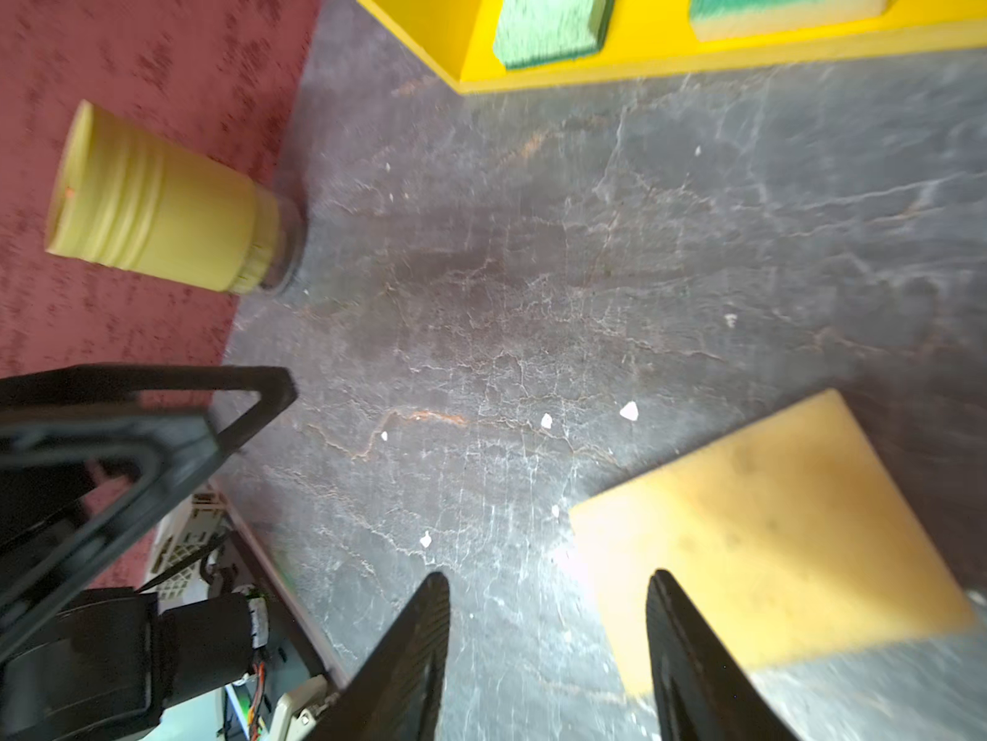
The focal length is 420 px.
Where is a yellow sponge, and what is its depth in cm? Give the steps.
Pixel: (780, 526)
Opposite edges: (600, 611), (906, 505)
Apparent span = sqrt((906 - 600)^2 + (611 - 505)^2) = 324 px
Physical span: about 11.6 cm
Depth = focal length * physical span / apparent span = 420 * 11.6 / 324 = 15.0 cm
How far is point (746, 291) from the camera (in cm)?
18.0
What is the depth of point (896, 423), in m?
0.148
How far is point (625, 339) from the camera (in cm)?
20.9
